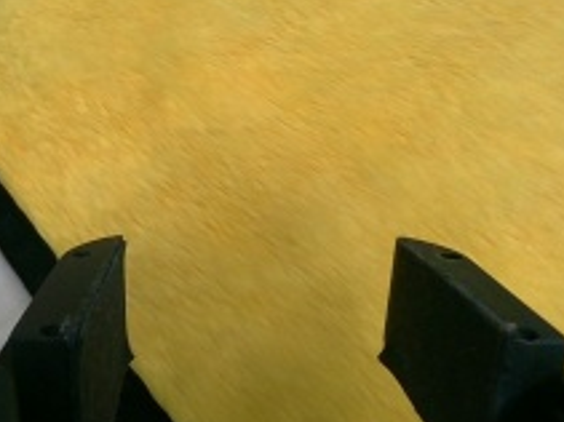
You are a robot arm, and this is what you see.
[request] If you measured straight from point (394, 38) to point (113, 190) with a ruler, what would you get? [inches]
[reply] 3.8 inches
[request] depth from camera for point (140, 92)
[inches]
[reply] 6.4 inches
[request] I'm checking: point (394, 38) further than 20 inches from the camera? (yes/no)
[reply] no
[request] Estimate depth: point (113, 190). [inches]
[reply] 5.7 inches
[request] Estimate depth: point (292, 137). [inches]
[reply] 6.3 inches
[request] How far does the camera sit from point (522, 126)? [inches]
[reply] 6.8 inches
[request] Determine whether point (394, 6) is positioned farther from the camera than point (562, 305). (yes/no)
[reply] yes
